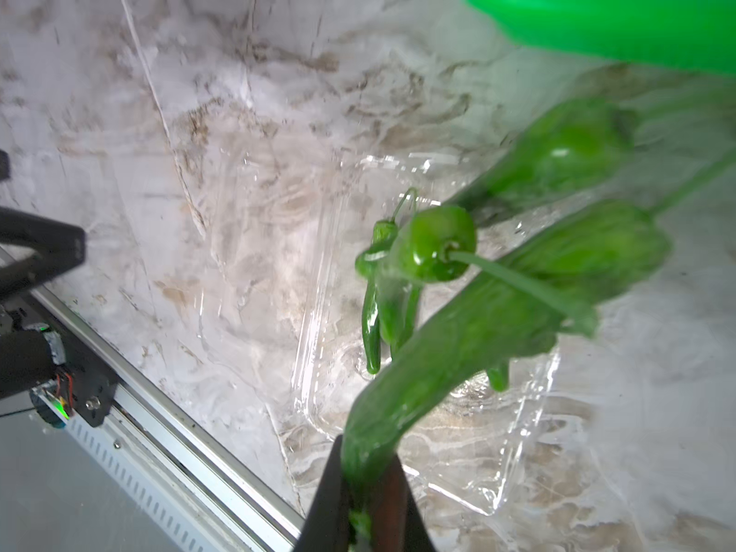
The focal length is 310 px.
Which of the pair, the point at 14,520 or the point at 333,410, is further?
the point at 14,520

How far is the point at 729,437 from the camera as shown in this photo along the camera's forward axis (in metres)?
0.181

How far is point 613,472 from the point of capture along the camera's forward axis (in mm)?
201

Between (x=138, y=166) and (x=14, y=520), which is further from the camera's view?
(x=14, y=520)

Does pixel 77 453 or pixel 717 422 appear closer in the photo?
pixel 717 422

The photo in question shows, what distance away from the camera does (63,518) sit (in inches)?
15.45

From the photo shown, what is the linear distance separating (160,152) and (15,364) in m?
0.262

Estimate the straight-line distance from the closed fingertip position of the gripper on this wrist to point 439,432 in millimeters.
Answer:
158

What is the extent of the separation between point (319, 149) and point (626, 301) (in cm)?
22.3

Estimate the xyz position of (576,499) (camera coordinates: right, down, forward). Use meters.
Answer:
(0.139, 0.139, 0.210)

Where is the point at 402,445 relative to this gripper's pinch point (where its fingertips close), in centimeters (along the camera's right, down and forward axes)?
(2.7, 7.4, 14.7)

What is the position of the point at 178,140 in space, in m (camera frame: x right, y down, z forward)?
(-0.169, -0.113, 0.273)

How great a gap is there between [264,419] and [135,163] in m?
0.256

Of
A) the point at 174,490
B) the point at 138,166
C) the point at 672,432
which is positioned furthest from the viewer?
the point at 174,490

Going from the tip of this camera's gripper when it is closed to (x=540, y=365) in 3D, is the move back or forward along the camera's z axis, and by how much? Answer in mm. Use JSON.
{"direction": "forward", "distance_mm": 111}

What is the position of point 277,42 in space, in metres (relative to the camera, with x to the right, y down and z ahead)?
(-0.070, -0.167, 0.235)

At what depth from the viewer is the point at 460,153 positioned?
0.677ft

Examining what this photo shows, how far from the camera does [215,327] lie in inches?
11.14

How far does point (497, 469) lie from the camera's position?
0.223 m

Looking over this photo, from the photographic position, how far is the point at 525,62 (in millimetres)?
189

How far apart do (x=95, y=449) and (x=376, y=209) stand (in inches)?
16.40

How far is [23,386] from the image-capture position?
320 mm

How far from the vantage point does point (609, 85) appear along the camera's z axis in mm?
179

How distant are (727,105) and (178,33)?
1.249 feet

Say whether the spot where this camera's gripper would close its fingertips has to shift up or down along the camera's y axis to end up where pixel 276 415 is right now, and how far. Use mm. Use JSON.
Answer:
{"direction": "down", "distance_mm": 65}

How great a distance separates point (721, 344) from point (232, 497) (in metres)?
0.392

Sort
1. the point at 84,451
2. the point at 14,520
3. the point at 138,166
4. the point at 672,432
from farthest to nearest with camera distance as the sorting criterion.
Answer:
the point at 14,520 > the point at 84,451 > the point at 138,166 > the point at 672,432
